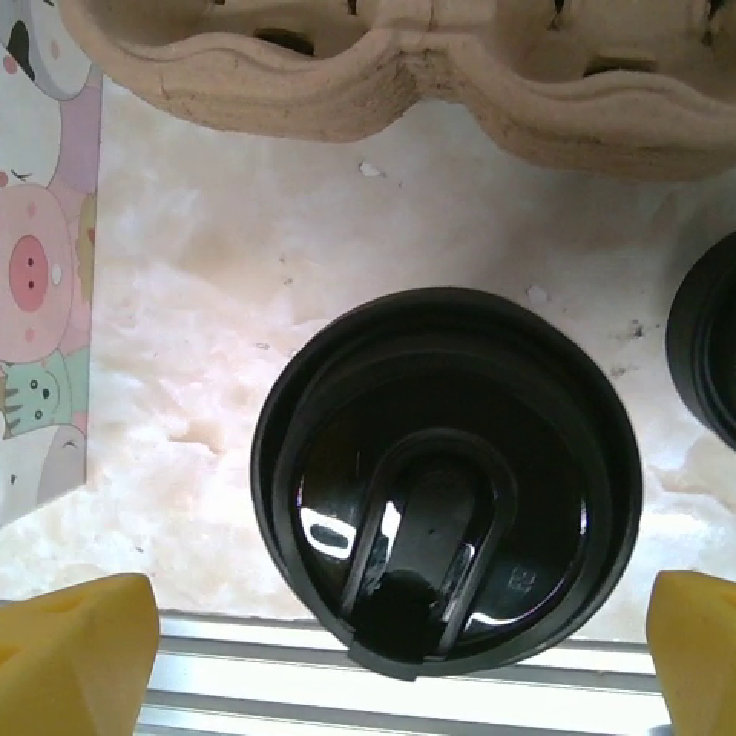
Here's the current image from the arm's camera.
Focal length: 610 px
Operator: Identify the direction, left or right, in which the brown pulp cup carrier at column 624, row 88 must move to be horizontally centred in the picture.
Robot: Left.
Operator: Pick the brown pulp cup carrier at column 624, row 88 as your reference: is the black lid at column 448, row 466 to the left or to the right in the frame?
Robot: Left.
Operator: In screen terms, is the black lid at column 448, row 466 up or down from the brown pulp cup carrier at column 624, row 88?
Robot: Down.
